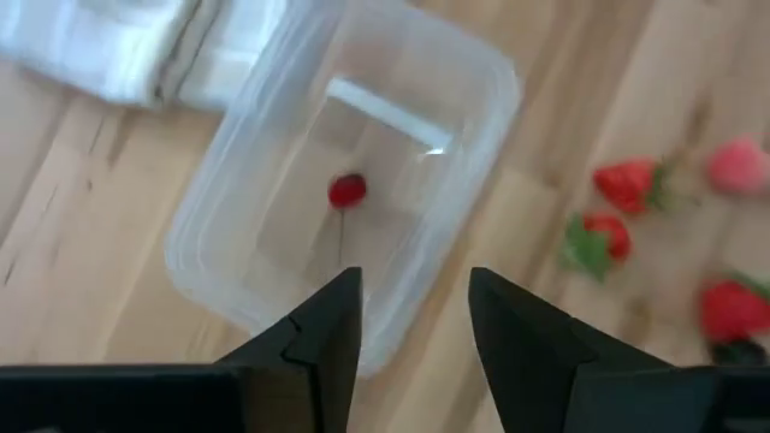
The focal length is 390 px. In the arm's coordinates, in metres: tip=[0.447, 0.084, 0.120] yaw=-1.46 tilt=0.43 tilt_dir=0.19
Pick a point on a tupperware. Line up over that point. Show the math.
Tupperware: at (380, 223)
Where the gripper would land: (413, 269)
Error right in the image ≈ -0.020 m
Error up in the image ≈ 0.028 m
Image right, in the arm's axes = (cos(yaw), sin(yaw)) = (cos(-1.46), sin(-1.46)) = (0.111, -0.994)
Image up, in the arm's axes = (-sin(yaw), cos(yaw)) = (0.994, 0.111)
Move = error right · image right + error up · image up = -0.020 · (0.111, -0.994) + 0.028 · (0.994, 0.111) = (0.026, 0.023) m
New position = tip + move = (0.447, 0.084) + (0.026, 0.023) = (0.473, 0.107) m
Length of the move = √(0.026² + 0.023²) = 0.035 m
Lined up already (within 0.02 m)? 0.035 ≥ 0.02, so no
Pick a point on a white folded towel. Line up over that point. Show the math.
White folded towel: at (108, 48)
Where the gripper would land: (413, 269)
Error right in the image ≈ -0.170 m
Error up in the image ≈ 0.126 m
Image right, in the arm's axes = (cos(yaw), sin(yaw)) = (cos(-1.46), sin(-1.46)) = (0.111, -0.994)
Image up, in the arm's axes = (-sin(yaw), cos(yaw)) = (0.994, 0.111)
Move = error right · image right + error up · image up = -0.170 · (0.111, -0.994) + 0.126 · (0.994, 0.111) = (0.106, 0.183) m
New position = tip + move = (0.447, 0.084) + (0.106, 0.183) = (0.553, 0.267) m
Length of the move = √(0.106² + 0.183²) = 0.211 m
Lined up already (within 0.02 m)? 0.211 ≥ 0.02, so no
